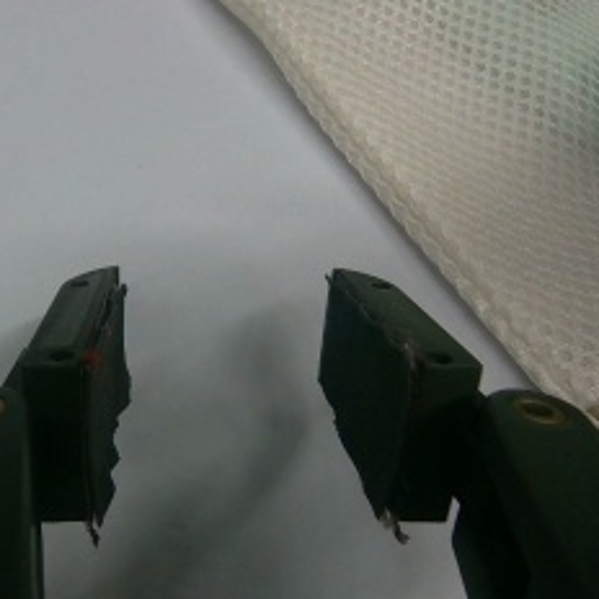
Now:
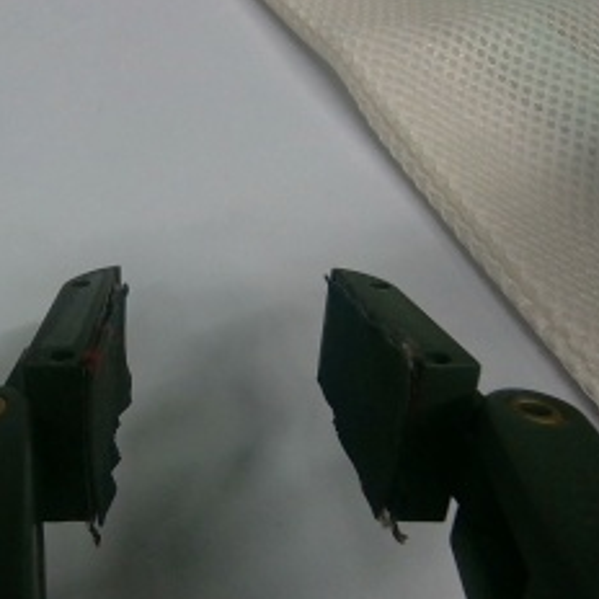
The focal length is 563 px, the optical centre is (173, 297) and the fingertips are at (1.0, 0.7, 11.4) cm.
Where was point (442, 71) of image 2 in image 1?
[375, 33]
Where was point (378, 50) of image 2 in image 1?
[302, 14]
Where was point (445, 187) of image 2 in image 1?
[391, 178]
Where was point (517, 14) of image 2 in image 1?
out of view
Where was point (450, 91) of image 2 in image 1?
[384, 55]
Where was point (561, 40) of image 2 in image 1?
out of view
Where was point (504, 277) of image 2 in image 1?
[442, 257]
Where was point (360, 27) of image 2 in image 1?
out of view
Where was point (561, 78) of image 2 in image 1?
[505, 34]
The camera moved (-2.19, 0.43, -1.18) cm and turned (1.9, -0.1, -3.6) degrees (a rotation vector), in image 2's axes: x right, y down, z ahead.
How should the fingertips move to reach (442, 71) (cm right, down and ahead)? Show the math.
Same point in image 1: (375, 33)
Lens distortion: small
With the camera's turn undone = (375, 33) rotated by (-1.9, 0.1, 3.6) degrees = (389, 68)
Disparity in x = 389 − 442 = -53 px
Pixels from centre = 389 − 173 = 216 px
Depth = (focal length × move right − pixels from centre × move ahead) / disparity = (563 × (-2.19) − 216 × (-1.18)) / (-53) = (-1232.97 − (-254.88)) / (-53) = -978.09 / (-53) = 18.5 cm
Right of the camera ≈ 8.9 cm
Down from the camera ≈ -7.5 cm
From the fingertips = (right, down, depth) − fingertips = (8.9, -7.5, 18.5) − (1.0, 0.7, 11.4) = (7.9, -8.2, 7.1) cm
Between the fingers? no
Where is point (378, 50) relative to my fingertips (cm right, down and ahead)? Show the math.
Same point in image 1: (302, 14)
Lens distortion: small
With the camera's turn undone = (302, 14) rotated by (-1.9, 0.1, 3.6) degrees = (318, 45)
Disparity in x = 318 − 378 = -60 px
Pixels from centre = 318 − 173 = 145 px
Depth = (focal length × move right − pixels from centre × move ahead) / disparity = (563 × (-2.19) − 145 × (-1.18)) / (-60) = (-1232.97 − (-171.1)) / (-60) = -1061.87 / (-60) = 17.7 cm
Right of the camera = (x − centre x) × depth / focal length = (378 − 173) × 17.7 / 563 = 6.4 cm
Down from the camera = (y − centre y) × depth / focal length = (50 − 297) × 17.7 / 563 = -7.8 cm
From the fingertips = (right, down, depth) − fingertips = (6.4, -7.8, 17.7) − (1.0, 0.7, 11.4) = (5.4, -8.5, 6.3) cm
Between the fingers? no
